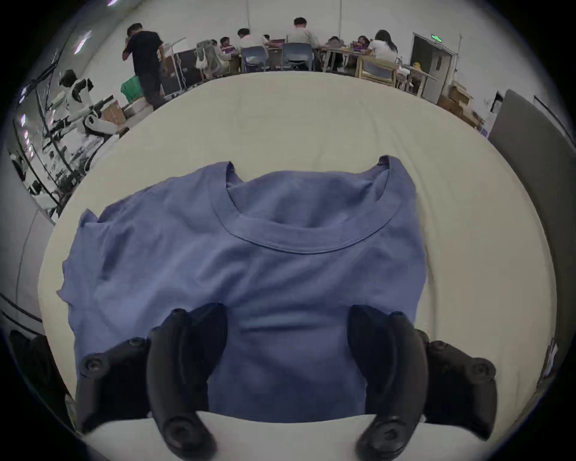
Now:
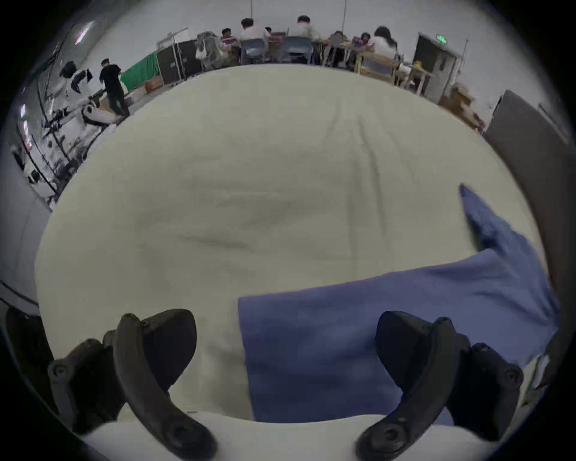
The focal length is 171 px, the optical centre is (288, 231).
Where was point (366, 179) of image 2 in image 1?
[428, 181]
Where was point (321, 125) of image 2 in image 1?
[370, 129]
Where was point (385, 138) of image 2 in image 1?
[425, 142]
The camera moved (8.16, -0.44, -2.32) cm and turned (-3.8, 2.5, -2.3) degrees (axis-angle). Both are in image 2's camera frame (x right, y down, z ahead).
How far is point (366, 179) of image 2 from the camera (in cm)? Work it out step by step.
Match in image 1: (428, 181)
Lens distortion: too large to triangulate
Depth by eye ≈ 19.5 cm
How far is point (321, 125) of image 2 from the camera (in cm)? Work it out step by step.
Match in image 1: (370, 129)
Lens distortion: too large to triangulate
Depth by eye ≈ 25.2 cm
